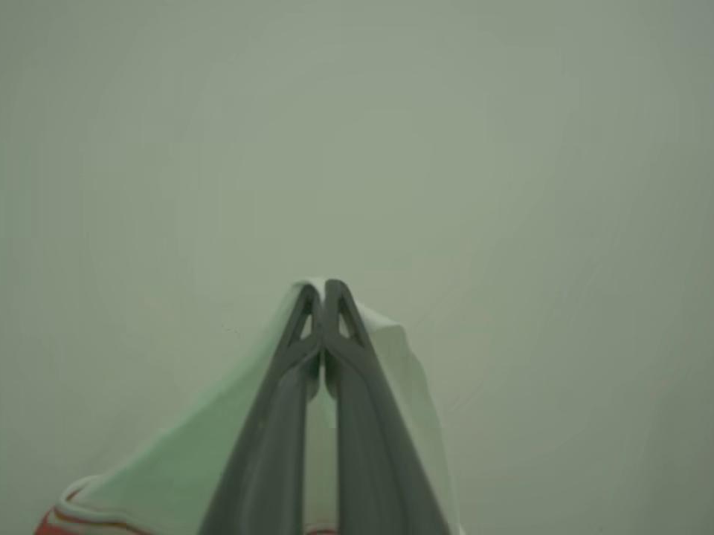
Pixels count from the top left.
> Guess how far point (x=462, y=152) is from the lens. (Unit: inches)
19.4 in
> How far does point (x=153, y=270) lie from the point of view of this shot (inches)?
11.5 in
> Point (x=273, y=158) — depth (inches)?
16.5 in
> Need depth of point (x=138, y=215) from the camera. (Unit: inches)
11.5 in
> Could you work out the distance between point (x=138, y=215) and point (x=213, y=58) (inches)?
8.1 in
